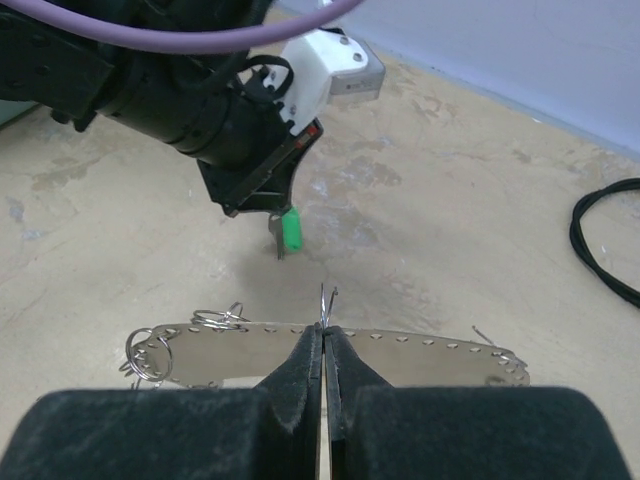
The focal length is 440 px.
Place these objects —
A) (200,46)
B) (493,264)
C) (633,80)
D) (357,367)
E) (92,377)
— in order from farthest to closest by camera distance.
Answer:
(633,80), (493,264), (92,377), (200,46), (357,367)

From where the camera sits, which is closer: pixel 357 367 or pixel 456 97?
pixel 357 367

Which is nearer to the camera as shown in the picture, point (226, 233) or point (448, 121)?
point (226, 233)

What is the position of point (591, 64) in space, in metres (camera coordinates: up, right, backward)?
(0.199, 0.307, -0.482)

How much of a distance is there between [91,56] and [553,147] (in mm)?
488

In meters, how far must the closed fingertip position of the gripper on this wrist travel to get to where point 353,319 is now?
0.251

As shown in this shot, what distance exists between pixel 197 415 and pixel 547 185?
518mm

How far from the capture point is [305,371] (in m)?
0.096

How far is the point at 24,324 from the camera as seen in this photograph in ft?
1.289

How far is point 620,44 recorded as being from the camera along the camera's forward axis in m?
0.452

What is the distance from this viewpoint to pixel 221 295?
40.7 cm

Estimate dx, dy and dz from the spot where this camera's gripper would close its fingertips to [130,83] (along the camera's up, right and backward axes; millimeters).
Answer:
(111, -101, -83)

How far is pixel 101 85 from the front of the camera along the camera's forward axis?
0.221 meters

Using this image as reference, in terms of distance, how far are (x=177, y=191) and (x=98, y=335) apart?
0.166 m

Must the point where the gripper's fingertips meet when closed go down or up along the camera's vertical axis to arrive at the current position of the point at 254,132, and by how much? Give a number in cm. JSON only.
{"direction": "up", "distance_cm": 10.2}

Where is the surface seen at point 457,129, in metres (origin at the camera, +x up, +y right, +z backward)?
(0.133, 0.166, -0.520)

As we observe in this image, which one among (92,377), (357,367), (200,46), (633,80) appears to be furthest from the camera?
(633,80)

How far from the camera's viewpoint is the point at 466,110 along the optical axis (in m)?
0.538

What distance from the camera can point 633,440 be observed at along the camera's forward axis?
0.338m

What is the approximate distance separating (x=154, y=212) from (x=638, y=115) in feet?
1.814

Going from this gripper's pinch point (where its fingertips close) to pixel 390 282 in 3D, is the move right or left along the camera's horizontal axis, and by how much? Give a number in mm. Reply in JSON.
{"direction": "right", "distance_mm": 66}

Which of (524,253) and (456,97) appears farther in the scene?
(456,97)

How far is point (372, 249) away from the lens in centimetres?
43.2

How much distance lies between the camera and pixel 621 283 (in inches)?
15.62

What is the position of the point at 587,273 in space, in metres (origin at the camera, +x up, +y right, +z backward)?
(-0.033, 0.263, -0.417)

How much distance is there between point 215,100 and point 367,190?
0.762 ft

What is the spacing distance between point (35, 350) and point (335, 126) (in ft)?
1.250
